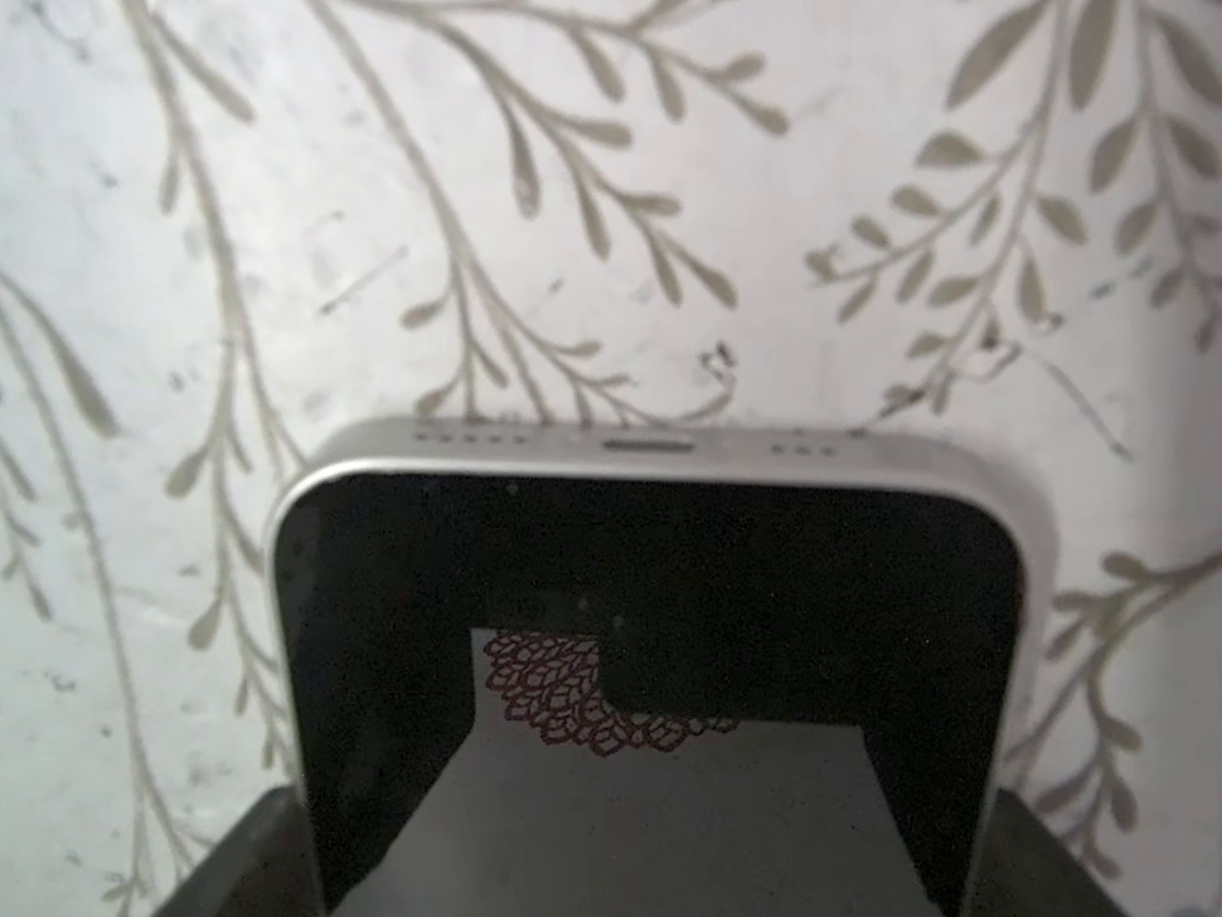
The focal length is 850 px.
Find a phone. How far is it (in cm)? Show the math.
Location: (654, 656)
Opposite edges: (302, 776), (990, 776)
Size in the image = 990 - 302 = 688 px
Actual size ~ 7.2 cm
Depth = focal length * actual size / size in the image = 850 * 7.2 / 688 = 8.9 cm
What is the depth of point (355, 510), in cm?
8.0
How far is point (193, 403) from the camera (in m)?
0.082
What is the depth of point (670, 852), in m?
0.093
